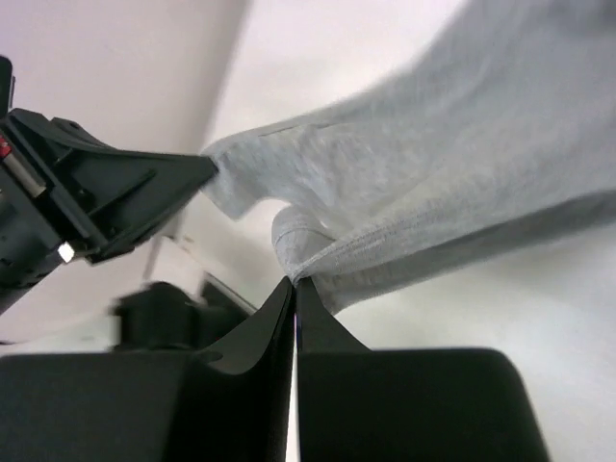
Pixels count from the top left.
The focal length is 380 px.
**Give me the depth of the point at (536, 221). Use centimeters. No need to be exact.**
about 27cm

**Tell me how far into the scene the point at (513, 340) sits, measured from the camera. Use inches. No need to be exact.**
about 11in

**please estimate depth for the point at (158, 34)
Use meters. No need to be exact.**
about 0.64m

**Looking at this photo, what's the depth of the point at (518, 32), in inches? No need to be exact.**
about 12in

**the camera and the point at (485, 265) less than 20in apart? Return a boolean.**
true

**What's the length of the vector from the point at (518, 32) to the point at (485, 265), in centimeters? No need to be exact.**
about 19cm

